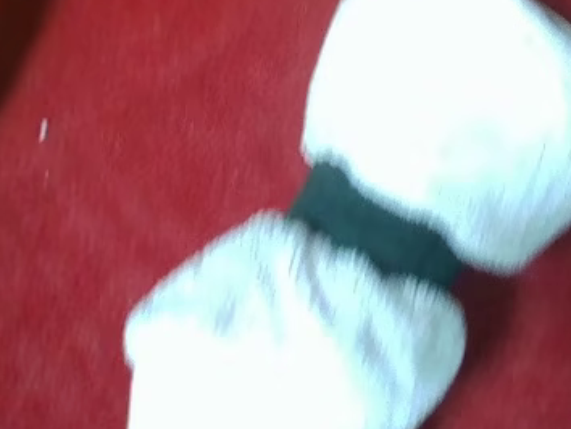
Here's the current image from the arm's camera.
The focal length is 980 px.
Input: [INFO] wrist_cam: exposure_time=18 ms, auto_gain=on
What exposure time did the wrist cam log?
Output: The log shows an exposure time of 18 ms.
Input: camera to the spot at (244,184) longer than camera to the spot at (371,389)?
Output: Yes.
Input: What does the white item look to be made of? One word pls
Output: Fabric
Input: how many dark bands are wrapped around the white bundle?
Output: There is one dark band.
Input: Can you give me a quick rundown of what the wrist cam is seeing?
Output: A white, soft-looking bundle is cinched around the middle by a dark band, and it sits on a red surface. The image is blurry and the white areas are overexposed. There's also a tiny pale speck on the red off to the left.
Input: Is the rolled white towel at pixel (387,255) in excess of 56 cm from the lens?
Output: No.
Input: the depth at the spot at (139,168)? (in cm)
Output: Approximately 35.6 cm.
